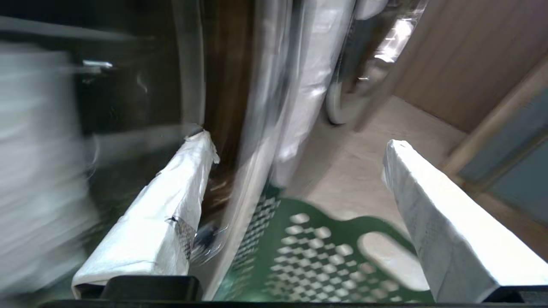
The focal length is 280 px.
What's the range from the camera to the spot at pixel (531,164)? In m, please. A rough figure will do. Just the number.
0.76
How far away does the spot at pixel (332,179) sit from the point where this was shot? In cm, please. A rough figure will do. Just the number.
93
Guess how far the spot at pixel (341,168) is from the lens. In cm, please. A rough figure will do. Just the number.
97
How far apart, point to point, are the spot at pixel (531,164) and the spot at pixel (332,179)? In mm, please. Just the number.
548
